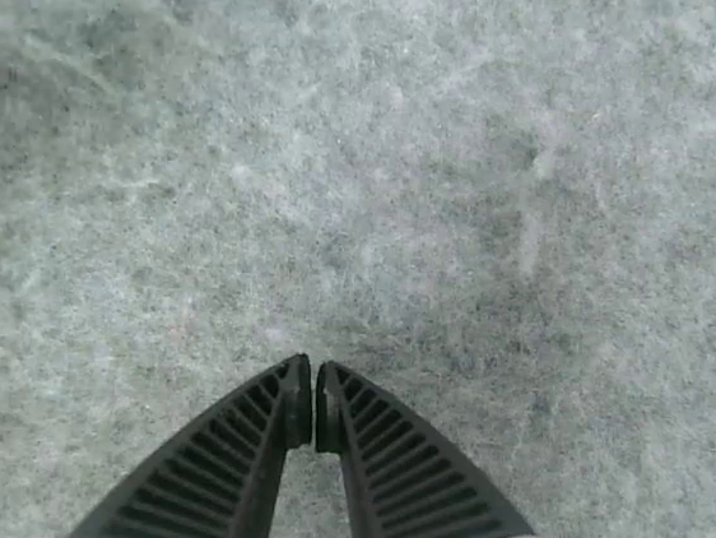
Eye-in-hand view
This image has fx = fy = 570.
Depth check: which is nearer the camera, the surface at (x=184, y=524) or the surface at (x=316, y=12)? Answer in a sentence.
Looking at the surface at (x=184, y=524) and the surface at (x=316, y=12), the camera sits closer to the surface at (x=184, y=524).

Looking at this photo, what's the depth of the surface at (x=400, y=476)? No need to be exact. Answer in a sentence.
In camera coordinates, the surface at (x=400, y=476) has a depth of 92 mm.

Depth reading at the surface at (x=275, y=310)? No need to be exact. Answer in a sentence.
By my estimate, the surface at (x=275, y=310) is 160 mm from the camera.

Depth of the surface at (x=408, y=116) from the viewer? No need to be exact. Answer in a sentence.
Looking through the camera, the surface at (x=408, y=116) is about 180 mm away.

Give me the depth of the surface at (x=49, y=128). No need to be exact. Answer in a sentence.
The z-distance from the camera to the surface at (x=49, y=128) is 156 mm.

